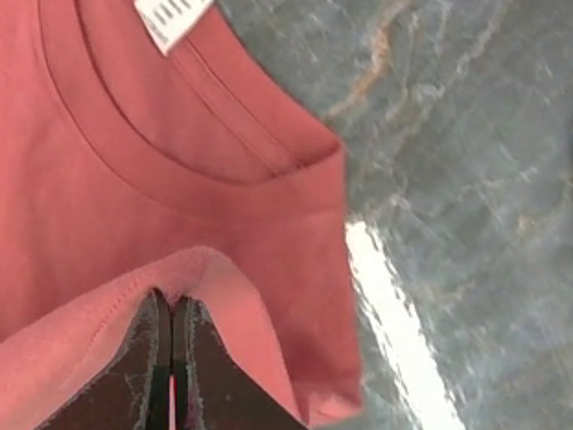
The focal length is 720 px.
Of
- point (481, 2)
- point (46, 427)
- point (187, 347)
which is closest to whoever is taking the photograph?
point (46, 427)

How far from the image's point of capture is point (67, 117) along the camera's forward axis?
0.319m

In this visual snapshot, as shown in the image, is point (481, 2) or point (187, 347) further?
point (481, 2)

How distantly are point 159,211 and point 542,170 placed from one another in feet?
0.542

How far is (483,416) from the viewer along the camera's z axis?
0.325 m

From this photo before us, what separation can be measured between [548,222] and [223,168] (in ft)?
0.458

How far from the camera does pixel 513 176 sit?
0.321 metres

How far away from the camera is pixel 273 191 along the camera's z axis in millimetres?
318

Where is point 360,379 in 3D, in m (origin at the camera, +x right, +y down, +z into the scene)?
(0.031, 0.072, 0.323)

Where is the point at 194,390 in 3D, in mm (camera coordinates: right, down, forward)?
(-12, 23, 95)

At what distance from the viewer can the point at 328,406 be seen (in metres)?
0.316

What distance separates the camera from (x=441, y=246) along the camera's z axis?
12.69 inches

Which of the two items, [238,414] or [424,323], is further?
[424,323]

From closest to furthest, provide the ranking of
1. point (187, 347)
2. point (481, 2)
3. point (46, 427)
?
point (46, 427) < point (187, 347) < point (481, 2)

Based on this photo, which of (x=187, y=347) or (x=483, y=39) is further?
(x=483, y=39)

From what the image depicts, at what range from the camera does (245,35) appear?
319mm

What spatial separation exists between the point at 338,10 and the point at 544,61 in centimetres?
8.9

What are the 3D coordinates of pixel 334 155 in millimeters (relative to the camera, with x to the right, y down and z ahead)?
(19, -25, 309)

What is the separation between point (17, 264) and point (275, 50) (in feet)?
0.502

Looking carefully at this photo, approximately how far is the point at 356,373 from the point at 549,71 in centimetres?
15.2

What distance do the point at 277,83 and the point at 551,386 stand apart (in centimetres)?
17.5

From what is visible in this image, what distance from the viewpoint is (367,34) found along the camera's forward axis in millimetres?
319

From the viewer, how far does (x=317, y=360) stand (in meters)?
0.321
